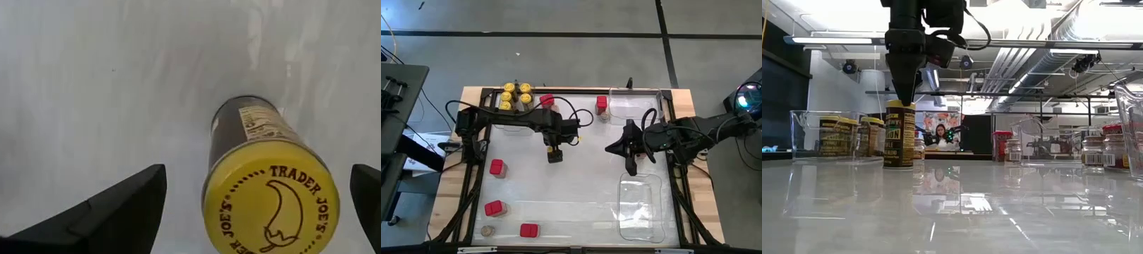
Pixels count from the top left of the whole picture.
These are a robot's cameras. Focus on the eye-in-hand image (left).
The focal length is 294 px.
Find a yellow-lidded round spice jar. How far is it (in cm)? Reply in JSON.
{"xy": [270, 206], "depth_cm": 10.0}
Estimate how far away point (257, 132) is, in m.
0.119
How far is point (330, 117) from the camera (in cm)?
20.8
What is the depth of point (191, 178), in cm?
21.7
